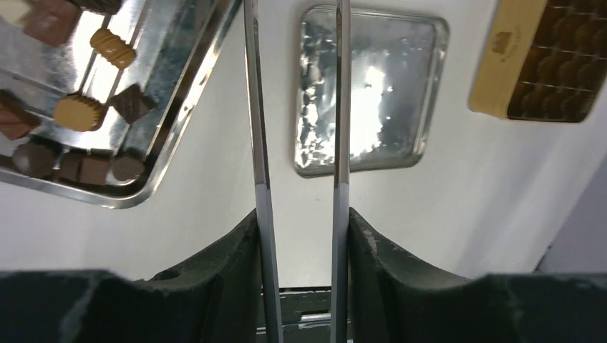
Suppose the long tweezers near (268, 273) were placed in the chocolate near (54, 16)'s spot. Would it appear larger in the camera image than it does now? Answer: no
When pixel columns are numbered from the right, which object has the smaller column index, the chocolate near (54, 16) or the long tweezers near (268, 273)? Answer: the long tweezers
Would the chocolate near (54, 16) survive a crop that discards everything to the left of the gripper? Answer: no
Reading the photo row by row from the bottom, which of the long tweezers near (268, 273) or the chocolate near (54, 16) would you reach first? Answer: the long tweezers
